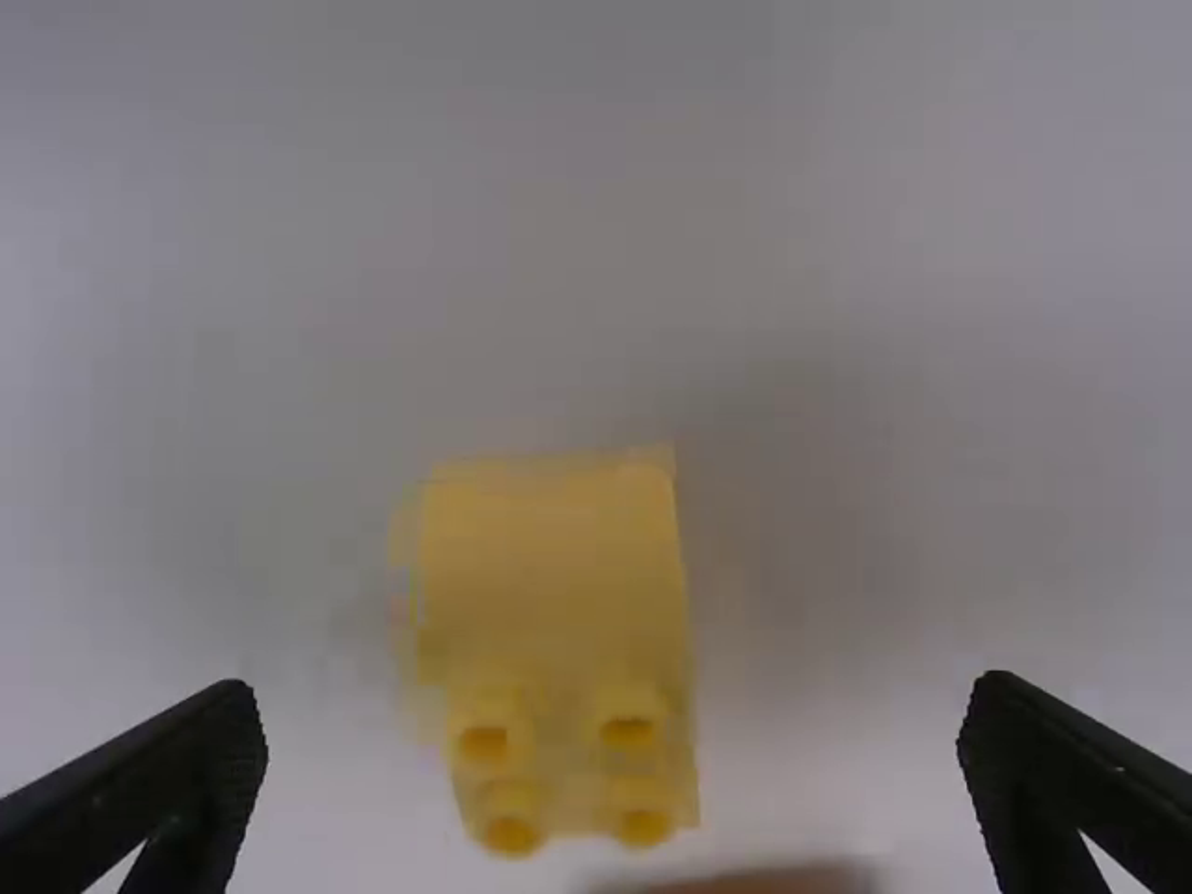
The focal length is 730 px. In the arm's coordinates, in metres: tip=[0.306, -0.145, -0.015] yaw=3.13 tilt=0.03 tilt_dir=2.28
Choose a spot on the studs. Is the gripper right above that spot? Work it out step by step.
Studs: pixel (632, 729)
Spot straight below the gripper: (615, 717)
Error right in the image ≈ 0.002 m
Error up in the image ≈ 0.003 m
Image right, in the arm's axes = (cos(yaw), sin(yaw)) = (cos(3.13), sin(3.13)) = (-1.000, 0.012)
Image up, in the arm's axes = (-sin(yaw), cos(yaw)) = (-0.012, -1.000)
Move = error right × image right + error up × image up = 0.002 × (-1.000, 0.012) + 0.003 × (-0.012, -1.000) = (-0.002, -0.003) m
New position = tip + move = (0.306, -0.145) + (-0.002, -0.003) = (0.304, -0.148) m
Length of the move = √((-0.002)² + (-0.003)²) = 0.004 m
Lined up (within 0.02 m)? 0.004 < 0.02, so yes
